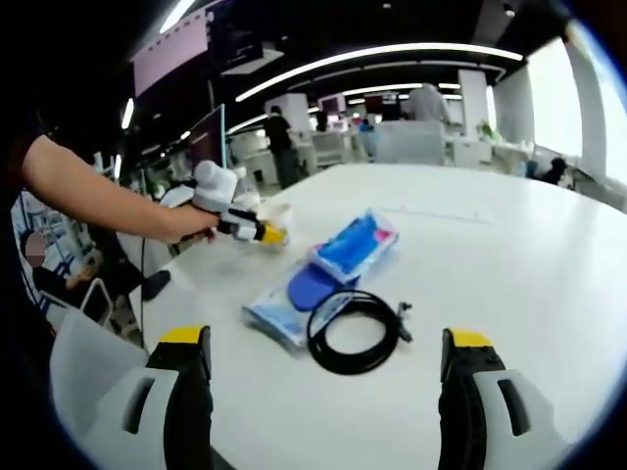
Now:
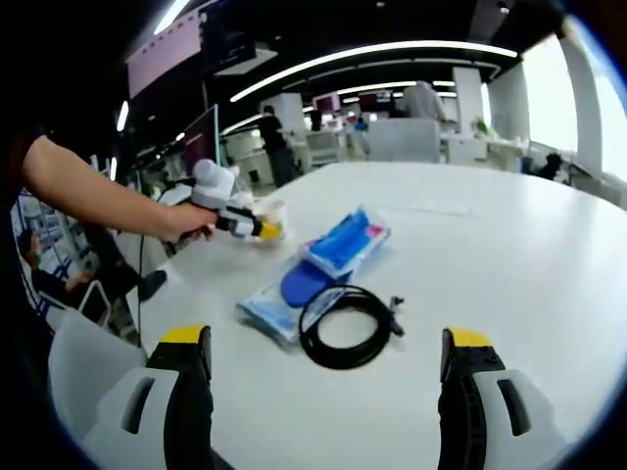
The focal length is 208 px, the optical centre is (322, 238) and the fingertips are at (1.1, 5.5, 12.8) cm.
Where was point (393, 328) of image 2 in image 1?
[401, 334]
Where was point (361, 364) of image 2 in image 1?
[369, 370]
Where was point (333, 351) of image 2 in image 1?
[341, 356]
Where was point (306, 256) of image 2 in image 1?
[313, 259]
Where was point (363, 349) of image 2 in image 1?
[371, 354]
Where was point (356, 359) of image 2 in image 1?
[363, 365]
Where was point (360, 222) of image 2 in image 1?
[368, 226]
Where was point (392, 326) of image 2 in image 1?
[400, 332]
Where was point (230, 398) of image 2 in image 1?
[235, 401]
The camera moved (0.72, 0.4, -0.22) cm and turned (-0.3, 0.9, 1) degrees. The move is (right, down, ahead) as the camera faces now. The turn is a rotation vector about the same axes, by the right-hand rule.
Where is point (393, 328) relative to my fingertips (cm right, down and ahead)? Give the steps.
In image 1: (401, 334)
Lens distortion: too large to triangulate
Depth by eye ≈ 19.9 cm
Right of the camera ≈ 7.5 cm
Down from the camera ≈ 9.7 cm
From the fingertips = (right, down, depth) − fingertips = (7.5, 9.7, 19.9) − (1.1, 5.5, 12.8) = (6.4, 4.2, 7.1) cm
If I closed now, would that point be between the fingertips? no
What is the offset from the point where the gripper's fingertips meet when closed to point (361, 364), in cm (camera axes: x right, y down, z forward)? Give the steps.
In image 1: (369, 370)
Lens distortion: too large to triangulate
Depth by eye ≈ 18.4 cm
Right of the camera ≈ 4.0 cm
Down from the camera ≈ 13.1 cm
From the fingertips = (right, down, depth) − fingertips = (4.0, 13.1, 18.4) − (1.1, 5.5, 12.8) = (2.9, 7.6, 5.6) cm
If I closed now, would that point be between the fingertips? no
